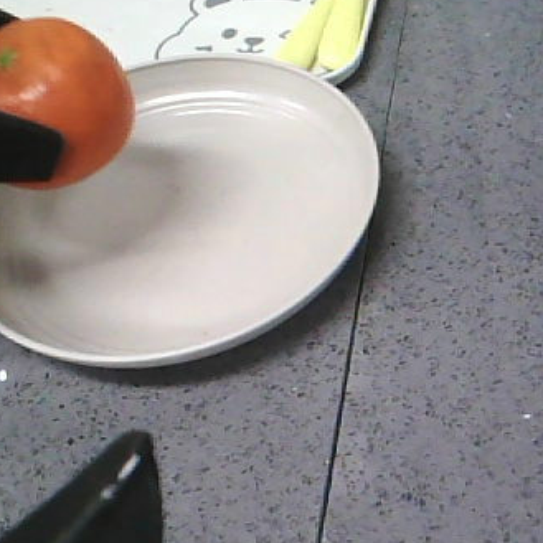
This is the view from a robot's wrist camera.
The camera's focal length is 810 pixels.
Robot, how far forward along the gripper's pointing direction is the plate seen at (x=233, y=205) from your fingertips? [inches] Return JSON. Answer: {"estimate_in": 11.3}
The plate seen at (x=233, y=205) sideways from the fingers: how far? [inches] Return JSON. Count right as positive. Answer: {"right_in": -2.6}
